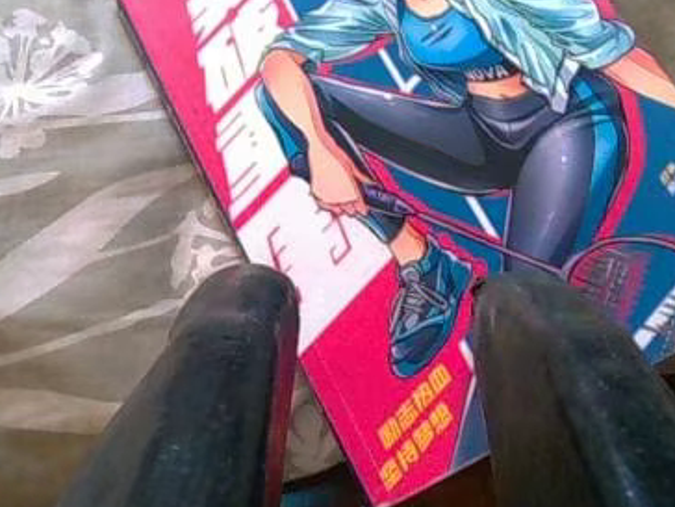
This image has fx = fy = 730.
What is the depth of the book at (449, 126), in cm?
23.9
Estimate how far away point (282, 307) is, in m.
0.085
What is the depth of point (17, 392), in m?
0.240
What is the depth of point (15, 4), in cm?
25.7
